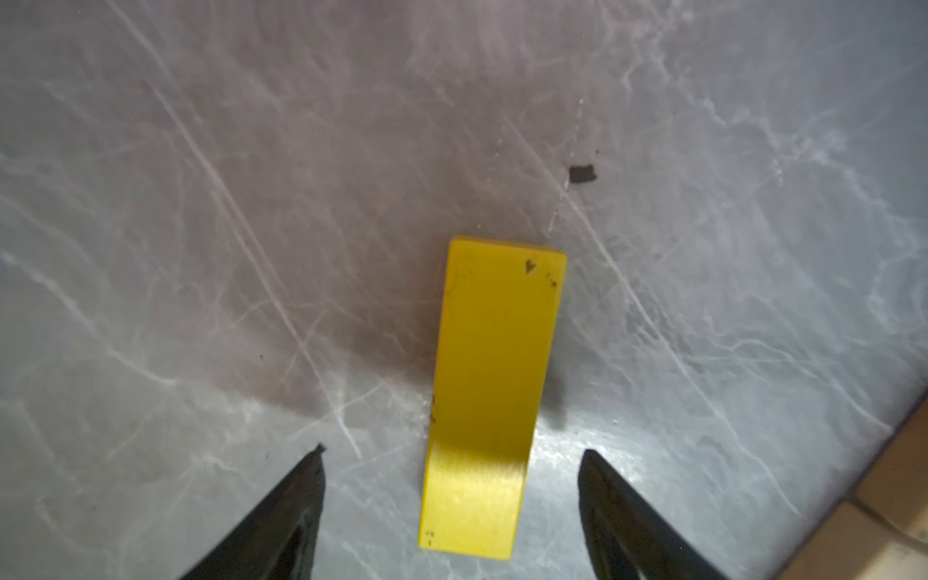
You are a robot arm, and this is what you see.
Q: Any idea how wide the yellow block is?
A: Probably around 2.9 centimeters.
Q: What is the true length of the yellow block, not its size in pixels?
A: It's about 9.0 centimeters long.
Q: Kindly provide the distance between the yellow block at (x=494, y=382) and the marble table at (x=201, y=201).
A: The distance is about 9.6 centimeters.
Q: How far is the yellow block from where the picture was taken?
A: The camera is 8.8 centimeters from the yellow block.
